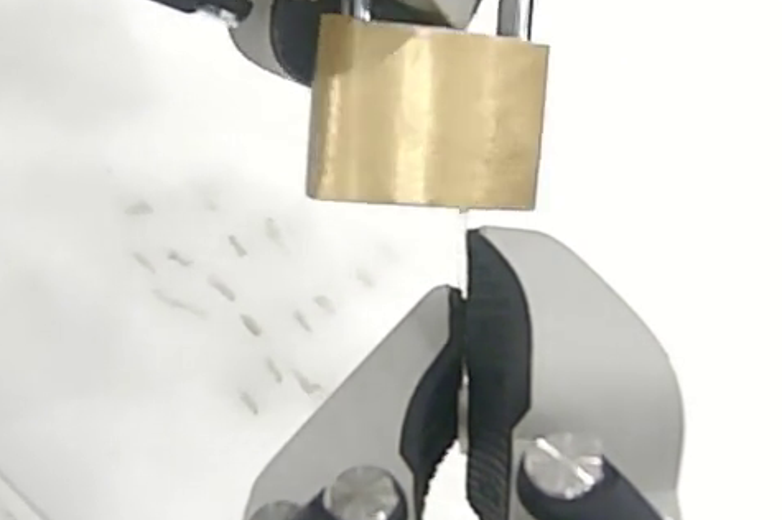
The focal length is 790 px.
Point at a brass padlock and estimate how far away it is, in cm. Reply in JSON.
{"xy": [428, 116], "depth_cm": 14.1}
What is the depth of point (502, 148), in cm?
14.6
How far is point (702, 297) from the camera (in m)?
0.330
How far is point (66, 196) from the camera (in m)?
0.234
